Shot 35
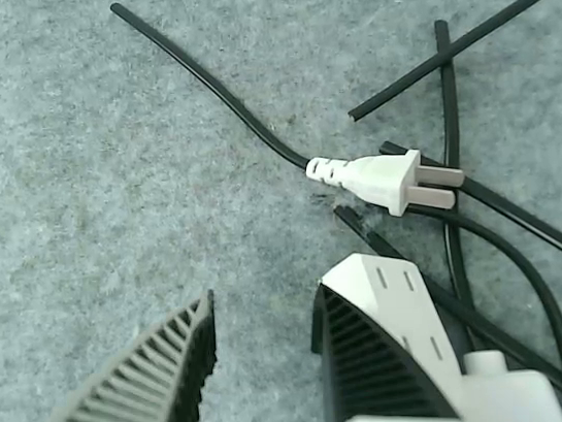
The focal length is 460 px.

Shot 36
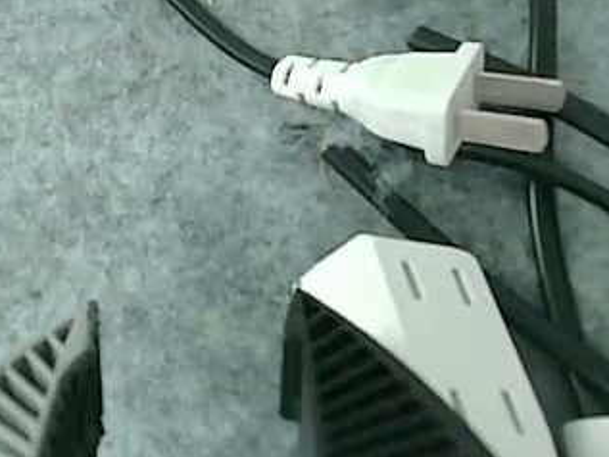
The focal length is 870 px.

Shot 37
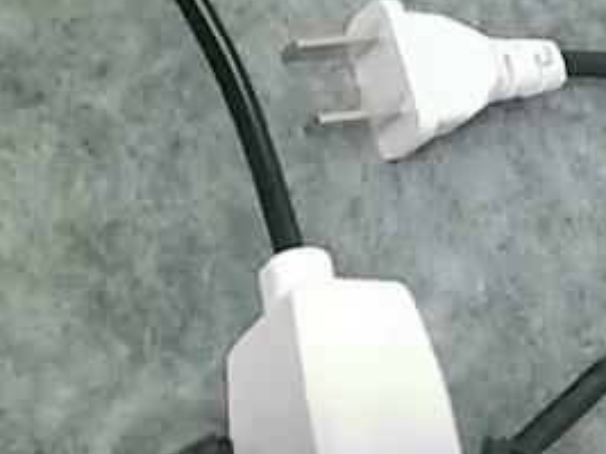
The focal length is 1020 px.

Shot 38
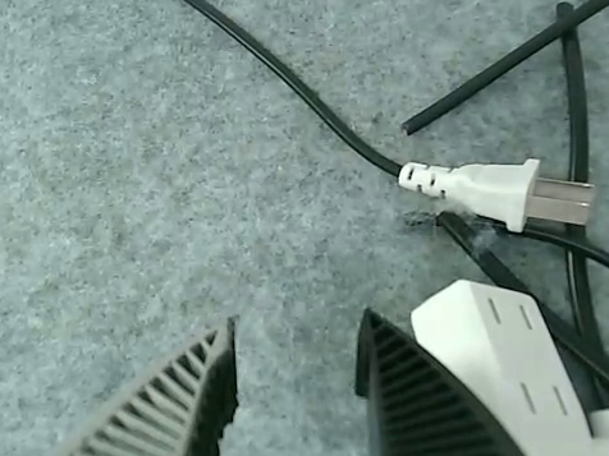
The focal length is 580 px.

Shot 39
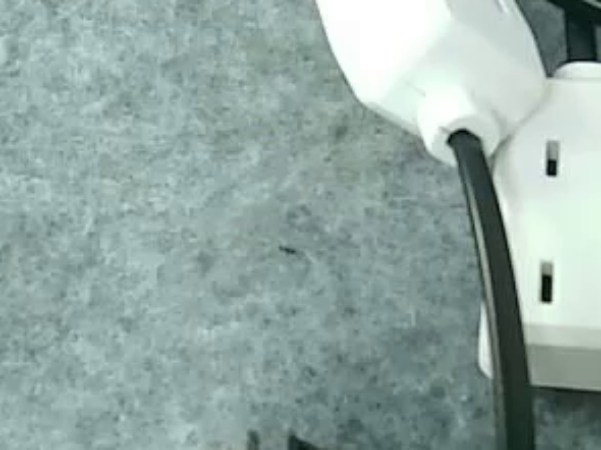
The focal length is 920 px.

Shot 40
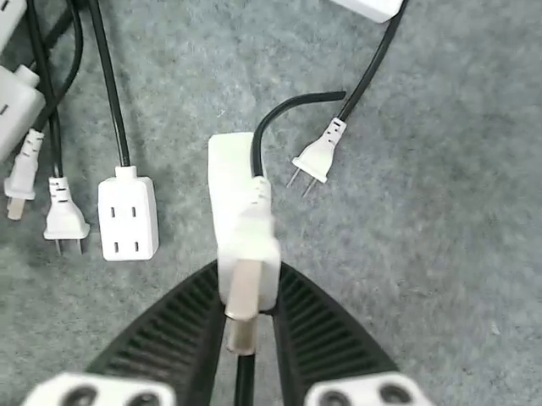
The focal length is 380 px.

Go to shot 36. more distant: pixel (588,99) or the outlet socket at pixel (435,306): Pixel (588,99).
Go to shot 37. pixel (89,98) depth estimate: 5.9 in.
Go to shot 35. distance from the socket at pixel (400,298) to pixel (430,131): 2.9 in.
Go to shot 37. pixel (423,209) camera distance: 6.8 in.
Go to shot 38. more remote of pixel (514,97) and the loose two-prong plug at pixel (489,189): Pixel (514,97).
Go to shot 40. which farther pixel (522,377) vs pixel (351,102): Pixel (522,377).
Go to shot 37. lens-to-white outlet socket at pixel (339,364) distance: 5.0 in.
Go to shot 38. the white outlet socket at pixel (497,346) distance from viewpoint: 5.4 in.
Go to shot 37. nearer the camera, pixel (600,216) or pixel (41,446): Pixel (41,446).
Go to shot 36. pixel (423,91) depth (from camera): 6.4 in.
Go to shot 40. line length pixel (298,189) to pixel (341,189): 1.2 in.
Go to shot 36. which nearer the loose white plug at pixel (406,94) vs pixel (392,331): Pixel (392,331).
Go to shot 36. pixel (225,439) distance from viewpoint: 6.5 in.
